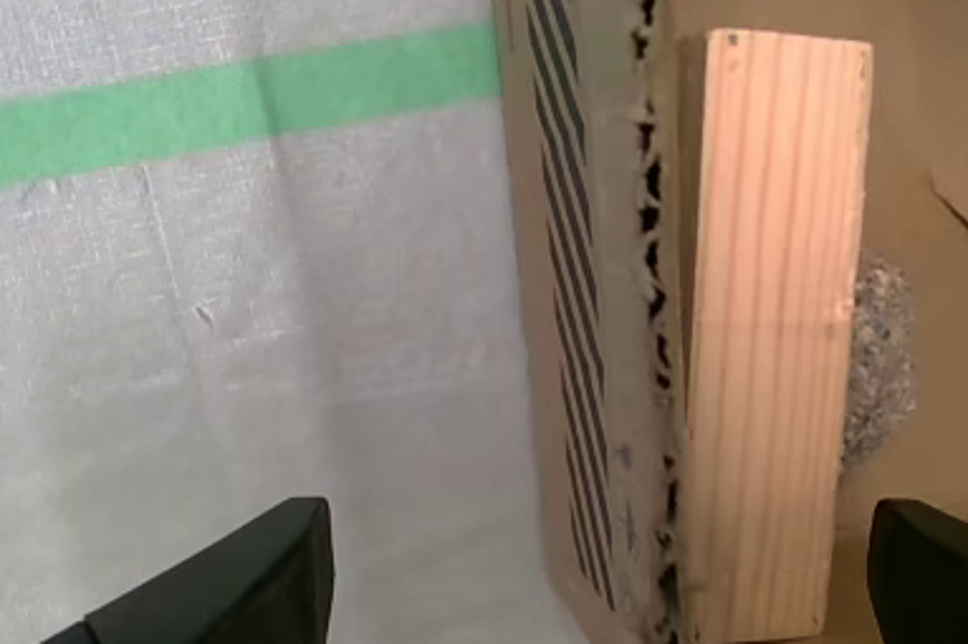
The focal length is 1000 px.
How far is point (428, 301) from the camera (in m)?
0.252
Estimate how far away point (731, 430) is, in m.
0.199
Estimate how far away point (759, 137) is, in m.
0.192
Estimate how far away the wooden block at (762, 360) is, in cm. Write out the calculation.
Physical size ~ 12.2 cm
Edge pixels: (747, 640), (780, 37)
Size in pixels = sqrt((780 - 747)**2 + (640 - 37)**2) = 604 px
Depth = focal length * physical size / size in pixels = 1000 * 12.2 / 604 = 20.2 cm
